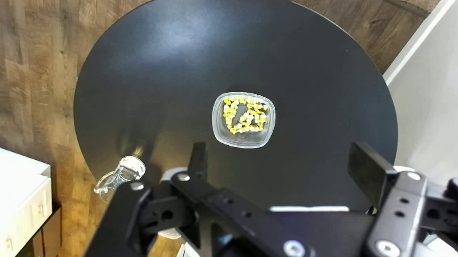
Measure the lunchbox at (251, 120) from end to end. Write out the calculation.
True span: about 17.8 cm
Edge pixels: (211, 117), (275, 122)
Apparent span = sqrt((275 - 211)^2 + (122 - 117)^2) = 64 px
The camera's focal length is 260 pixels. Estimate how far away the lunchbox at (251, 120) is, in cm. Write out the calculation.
Distance from the camera = focal length * true span / apparent span = 260 * 17.8 / 64 = 72.3 cm
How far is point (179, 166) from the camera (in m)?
0.912
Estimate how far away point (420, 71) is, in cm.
103.1
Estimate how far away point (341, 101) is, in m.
0.718
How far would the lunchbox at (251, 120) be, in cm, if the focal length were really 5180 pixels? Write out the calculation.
Distance from the camera = focal length * true span / apparent span = 5180 * 17.8 / 64 = 1440.7 cm
